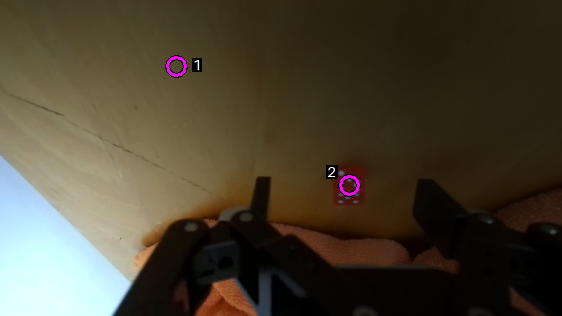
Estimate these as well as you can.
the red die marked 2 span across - 0.7 inches
